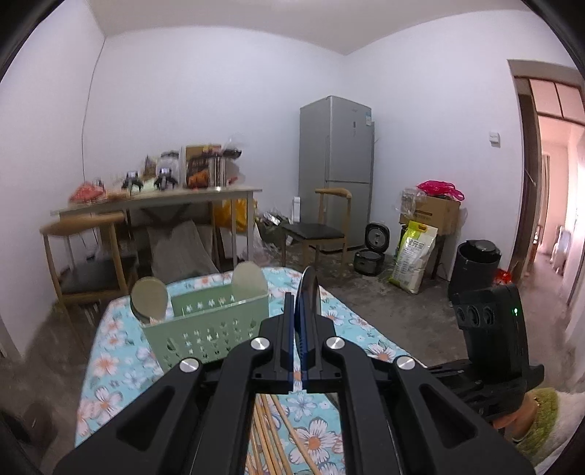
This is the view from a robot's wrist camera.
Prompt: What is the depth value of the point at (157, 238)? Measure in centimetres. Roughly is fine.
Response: 137 centimetres, roughly.

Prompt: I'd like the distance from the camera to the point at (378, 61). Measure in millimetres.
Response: It's about 1937 millimetres away.

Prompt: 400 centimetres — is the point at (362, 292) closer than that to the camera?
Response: Yes.

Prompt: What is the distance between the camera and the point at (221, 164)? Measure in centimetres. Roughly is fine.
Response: Roughly 105 centimetres.

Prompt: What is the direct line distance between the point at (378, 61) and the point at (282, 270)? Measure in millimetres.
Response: That's roughly 2759 millimetres.

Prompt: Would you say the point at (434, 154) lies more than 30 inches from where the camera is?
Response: Yes.

